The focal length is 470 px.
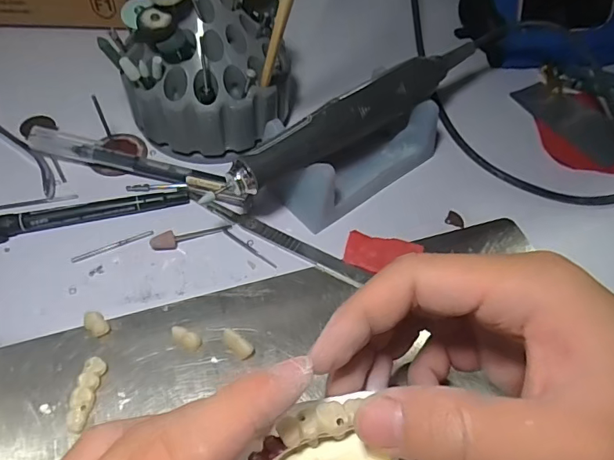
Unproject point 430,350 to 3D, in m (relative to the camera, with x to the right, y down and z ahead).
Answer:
(0.056, 0.055, 0.210)

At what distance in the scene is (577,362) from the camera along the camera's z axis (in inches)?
5.36

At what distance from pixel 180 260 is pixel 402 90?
160mm

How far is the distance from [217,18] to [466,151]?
0.182 meters

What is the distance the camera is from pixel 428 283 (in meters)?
0.156

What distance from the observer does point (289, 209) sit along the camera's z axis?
0.281 meters

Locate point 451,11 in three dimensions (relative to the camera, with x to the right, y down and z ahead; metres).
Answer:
(0.130, -0.196, 0.417)

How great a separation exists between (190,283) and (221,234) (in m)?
0.035

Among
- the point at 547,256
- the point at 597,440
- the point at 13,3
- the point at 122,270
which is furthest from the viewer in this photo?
the point at 13,3

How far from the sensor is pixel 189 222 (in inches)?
10.58

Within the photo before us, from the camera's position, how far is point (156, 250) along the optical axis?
25.8 cm

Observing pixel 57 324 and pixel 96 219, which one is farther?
pixel 96 219

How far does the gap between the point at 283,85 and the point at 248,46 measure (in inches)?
1.43

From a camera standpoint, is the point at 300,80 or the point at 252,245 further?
the point at 300,80

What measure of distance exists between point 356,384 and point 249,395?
6.2cm

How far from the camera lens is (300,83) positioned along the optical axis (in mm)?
357

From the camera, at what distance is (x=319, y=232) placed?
0.896 ft

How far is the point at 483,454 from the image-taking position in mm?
123

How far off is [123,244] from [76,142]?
0.075 m

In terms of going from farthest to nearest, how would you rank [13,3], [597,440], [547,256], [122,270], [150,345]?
[13,3] → [122,270] → [150,345] → [547,256] → [597,440]

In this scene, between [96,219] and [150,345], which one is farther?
[96,219]

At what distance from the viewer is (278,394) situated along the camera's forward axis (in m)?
0.132

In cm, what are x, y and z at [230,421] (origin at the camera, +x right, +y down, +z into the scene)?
(-2.0, 5.1, 12.3)
